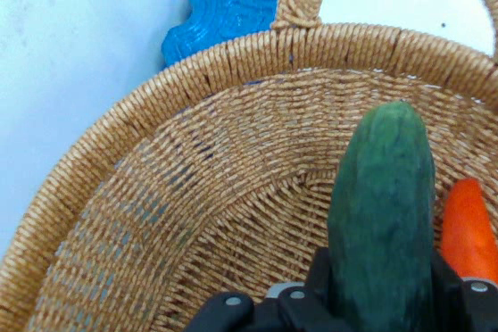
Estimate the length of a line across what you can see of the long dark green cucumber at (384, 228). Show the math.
True size ≈ 3.2 cm
Edges: (327, 230), (432, 228)
Size in pixels = √((432 - 327)² + (230 - 228)²) = 105 px
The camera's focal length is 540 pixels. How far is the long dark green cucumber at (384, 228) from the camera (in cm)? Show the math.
Distance from the camera = focal length × true size / size in pixels = 540 × 3.2 / 105 = 16.5 cm
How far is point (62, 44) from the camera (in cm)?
36.5
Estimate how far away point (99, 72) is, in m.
0.395
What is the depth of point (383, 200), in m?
0.155
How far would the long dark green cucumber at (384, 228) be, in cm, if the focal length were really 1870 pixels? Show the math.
Distance from the camera = focal length × true size / size in pixels = 1870 × 3.2 / 105 = 57.0 cm
